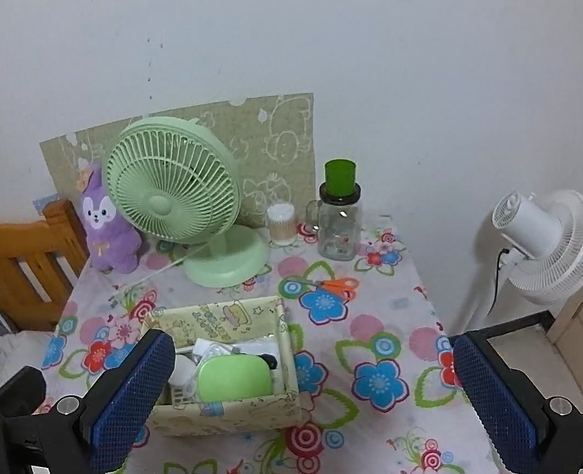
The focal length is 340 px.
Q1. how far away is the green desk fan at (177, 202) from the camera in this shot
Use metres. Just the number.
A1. 0.442

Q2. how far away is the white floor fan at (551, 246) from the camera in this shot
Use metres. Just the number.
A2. 0.590

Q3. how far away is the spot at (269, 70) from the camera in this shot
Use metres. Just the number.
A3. 0.550

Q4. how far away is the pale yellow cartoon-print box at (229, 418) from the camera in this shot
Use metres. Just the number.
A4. 0.343

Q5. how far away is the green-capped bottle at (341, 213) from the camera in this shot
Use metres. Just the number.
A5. 0.570

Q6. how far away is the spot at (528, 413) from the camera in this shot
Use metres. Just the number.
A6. 0.058

